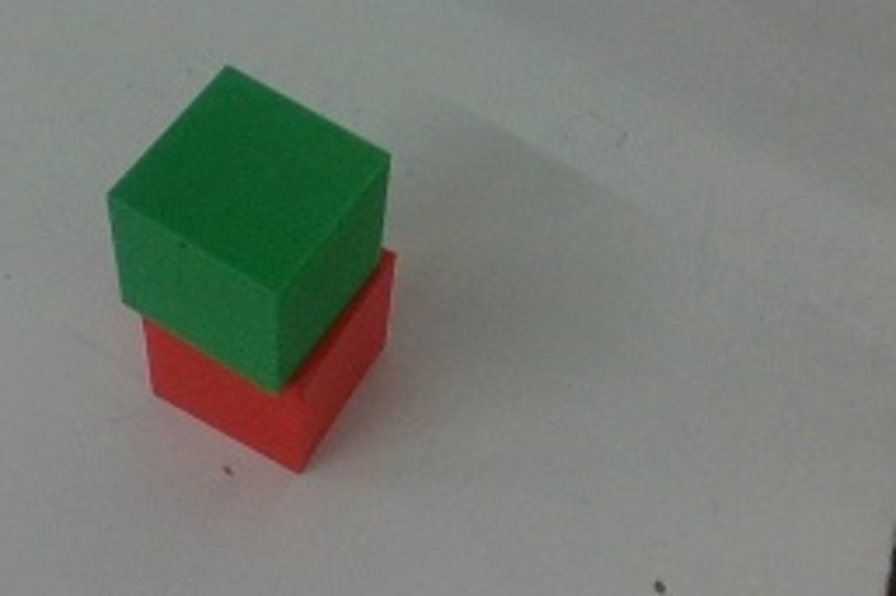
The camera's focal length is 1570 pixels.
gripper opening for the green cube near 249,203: 66 millimeters
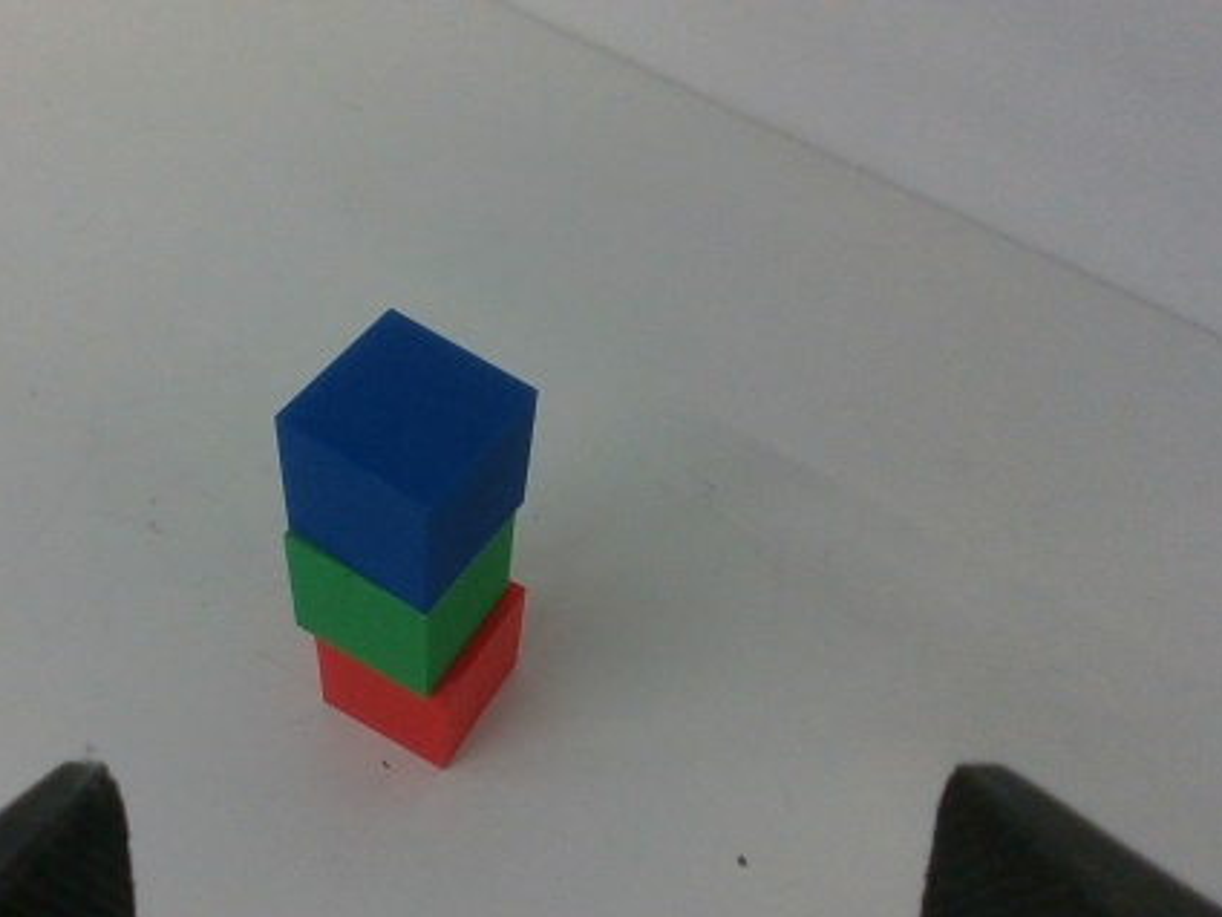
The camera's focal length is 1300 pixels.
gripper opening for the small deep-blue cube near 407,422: 67 millimeters
